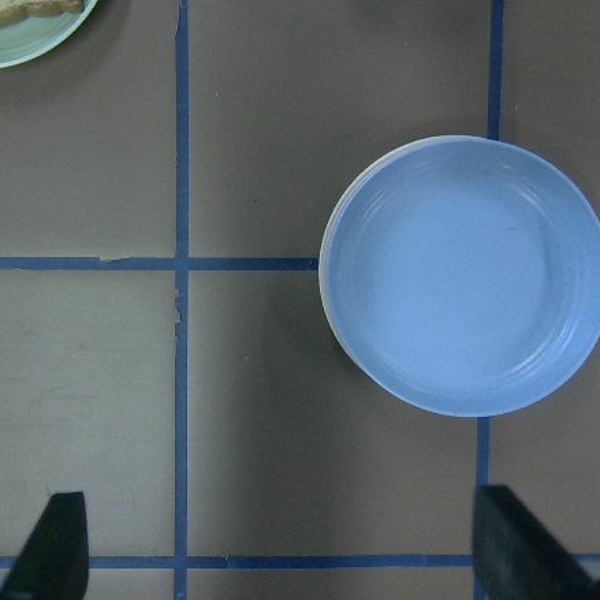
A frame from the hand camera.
The separation between the fingertips and the light blue plate located at (x=466, y=263) measures 0.383 m.
